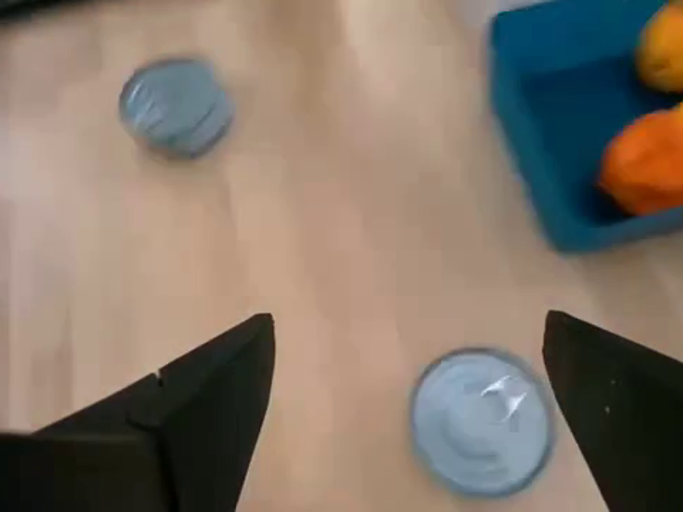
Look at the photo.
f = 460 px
Roughly how far is the silver can at pixel (x=483, y=418) from the spot at (x=278, y=263) in the actual scene?
Answer:
186 mm
depth of the spot at (x=278, y=263) relative to the silver can at pixel (x=483, y=418), how much more
Answer:
90 mm
Is the spot at (x=131, y=161) in excess of 860 mm from the lens?
Answer:
no
Between the spot at (x=249, y=157) and the spot at (x=380, y=460), what's closest to the camera?
Answer:
the spot at (x=380, y=460)
closest to cam between the spot at (x=362, y=185) and the spot at (x=349, y=390)?
Answer:
the spot at (x=349, y=390)
camera to the spot at (x=615, y=468) distance pls
Answer:
78 mm
